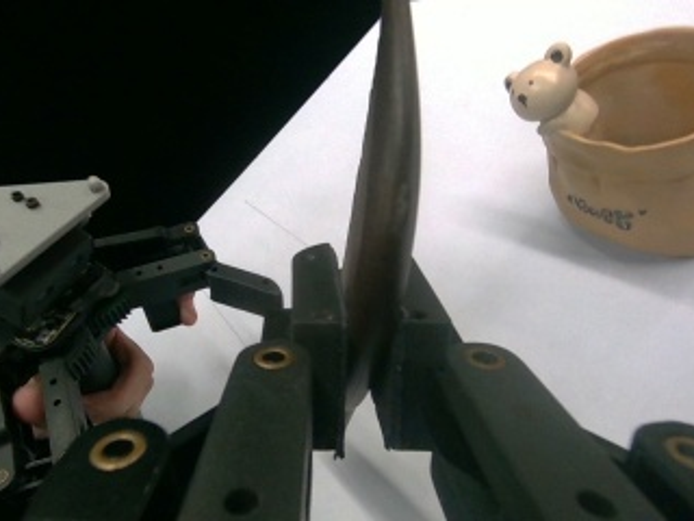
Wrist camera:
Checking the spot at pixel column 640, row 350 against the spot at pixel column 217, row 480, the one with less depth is the spot at pixel column 217, row 480.
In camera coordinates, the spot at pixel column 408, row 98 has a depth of 7.2 cm.
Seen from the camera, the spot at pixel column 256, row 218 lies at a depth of 46.0 cm.
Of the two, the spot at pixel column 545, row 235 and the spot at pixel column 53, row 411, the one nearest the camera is the spot at pixel column 53, row 411.
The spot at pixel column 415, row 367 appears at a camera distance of 8.0 cm.
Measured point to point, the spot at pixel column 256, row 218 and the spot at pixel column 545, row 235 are 27.2 cm apart.
